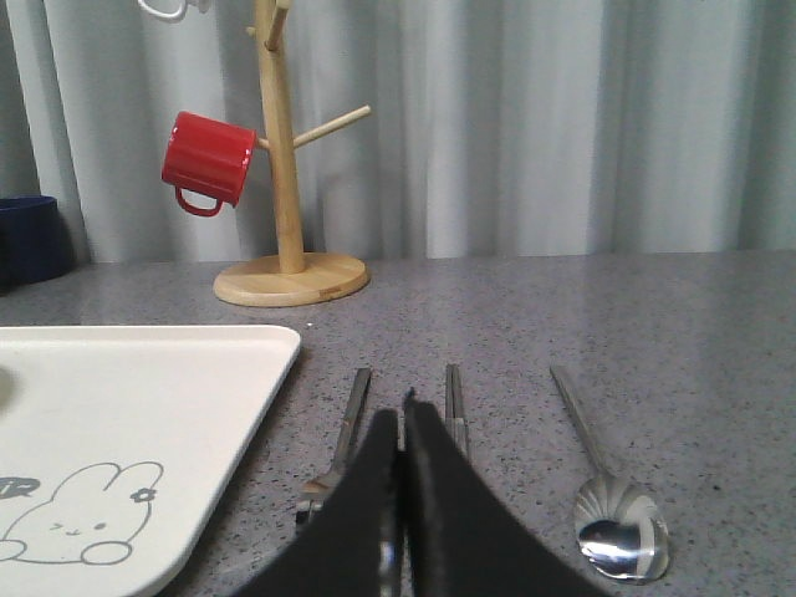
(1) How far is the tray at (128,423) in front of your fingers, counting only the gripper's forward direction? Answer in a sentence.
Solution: Along the gripper's pointing direction, the tray at (128,423) lies ahead of the fingertips by 205 millimetres.
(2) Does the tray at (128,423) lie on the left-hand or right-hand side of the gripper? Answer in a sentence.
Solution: Horizontally, the tray at (128,423) is offset from the gripper to the left.
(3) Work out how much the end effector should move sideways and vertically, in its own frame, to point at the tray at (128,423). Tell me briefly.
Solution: Move 157 millimetres left and 128 millimetres down.
